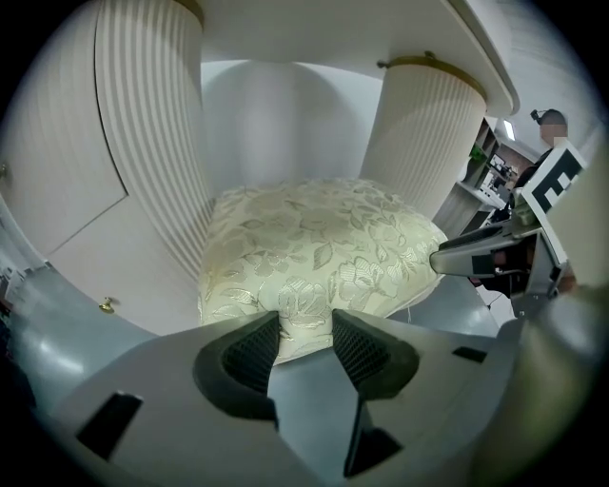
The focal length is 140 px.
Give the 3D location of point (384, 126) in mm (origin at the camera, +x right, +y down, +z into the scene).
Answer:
(189, -282, 265)

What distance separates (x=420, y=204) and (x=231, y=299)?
43.4 centimetres

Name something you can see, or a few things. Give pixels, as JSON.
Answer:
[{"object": "cushion", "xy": [314, 247]}]

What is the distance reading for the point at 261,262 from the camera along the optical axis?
0.362 feet

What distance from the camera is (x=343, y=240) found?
0.459 feet

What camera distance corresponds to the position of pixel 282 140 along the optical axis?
0.484 m

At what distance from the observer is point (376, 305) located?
119 mm

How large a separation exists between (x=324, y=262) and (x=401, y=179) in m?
0.330

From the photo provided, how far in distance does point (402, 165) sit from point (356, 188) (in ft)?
0.589

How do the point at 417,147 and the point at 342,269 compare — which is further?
the point at 417,147

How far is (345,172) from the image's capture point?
0.657 m

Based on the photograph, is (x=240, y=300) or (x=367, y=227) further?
(x=367, y=227)

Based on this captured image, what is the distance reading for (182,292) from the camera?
19.4cm

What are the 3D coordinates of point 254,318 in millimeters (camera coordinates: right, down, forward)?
(-32, 47, 80)

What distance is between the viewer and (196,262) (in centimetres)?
20.9

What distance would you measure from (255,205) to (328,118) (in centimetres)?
56.3

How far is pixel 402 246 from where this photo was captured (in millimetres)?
143

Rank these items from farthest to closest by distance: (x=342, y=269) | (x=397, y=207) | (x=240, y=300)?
(x=397, y=207) → (x=342, y=269) → (x=240, y=300)
